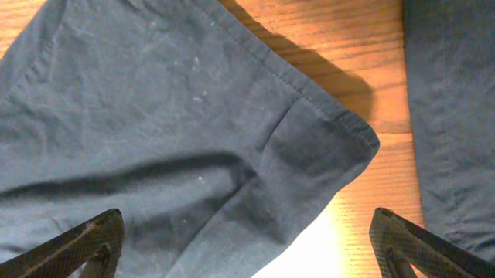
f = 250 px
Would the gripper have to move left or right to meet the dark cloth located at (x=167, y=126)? Left, as far as I can tell.
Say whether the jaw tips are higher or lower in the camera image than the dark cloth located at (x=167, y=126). In the camera image, the jaw tips appear lower than the dark cloth located at (x=167, y=126).
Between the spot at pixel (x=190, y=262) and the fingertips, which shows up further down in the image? The spot at pixel (x=190, y=262) is further down in the image.
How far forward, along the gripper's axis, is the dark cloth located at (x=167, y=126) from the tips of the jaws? 12.3 centimetres in the pointing direction.
